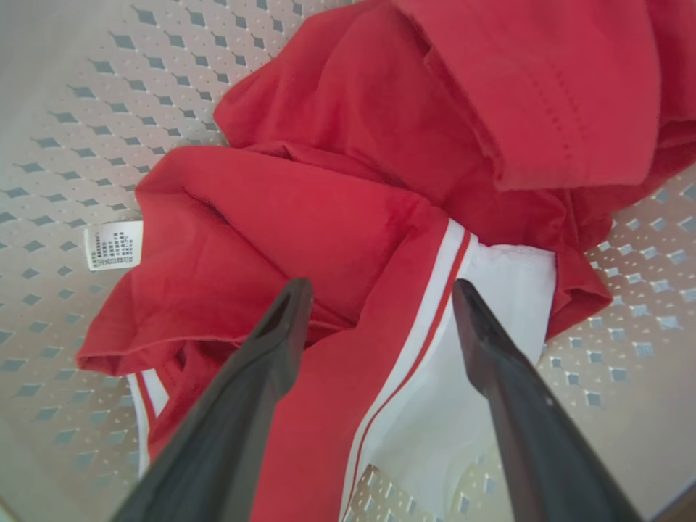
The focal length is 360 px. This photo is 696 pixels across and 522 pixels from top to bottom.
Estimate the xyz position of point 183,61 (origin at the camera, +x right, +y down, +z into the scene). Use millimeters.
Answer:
(-80, -98, 179)

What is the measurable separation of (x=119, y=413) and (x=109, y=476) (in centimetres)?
3.3

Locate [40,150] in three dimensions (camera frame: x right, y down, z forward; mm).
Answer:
(-135, -49, 161)

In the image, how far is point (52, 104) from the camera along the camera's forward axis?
15.1cm

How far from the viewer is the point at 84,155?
0.181 m

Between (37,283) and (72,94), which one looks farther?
(37,283)

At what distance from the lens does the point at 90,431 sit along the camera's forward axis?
171 millimetres

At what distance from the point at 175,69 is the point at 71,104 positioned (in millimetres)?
49

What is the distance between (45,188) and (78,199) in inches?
0.74

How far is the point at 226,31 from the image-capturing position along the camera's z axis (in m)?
0.179

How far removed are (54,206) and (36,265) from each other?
0.034 m

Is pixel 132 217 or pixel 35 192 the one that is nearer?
pixel 35 192

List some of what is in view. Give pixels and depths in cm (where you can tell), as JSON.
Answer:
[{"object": "white panel", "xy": [519, 290]}, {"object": "small paper label", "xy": [112, 246], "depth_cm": 22.1}]

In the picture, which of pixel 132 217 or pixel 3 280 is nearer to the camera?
pixel 3 280

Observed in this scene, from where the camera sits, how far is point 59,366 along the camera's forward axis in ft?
0.596

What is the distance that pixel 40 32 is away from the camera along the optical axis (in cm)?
12.8

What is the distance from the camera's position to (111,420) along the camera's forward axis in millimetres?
181

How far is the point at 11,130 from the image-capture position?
14.5cm
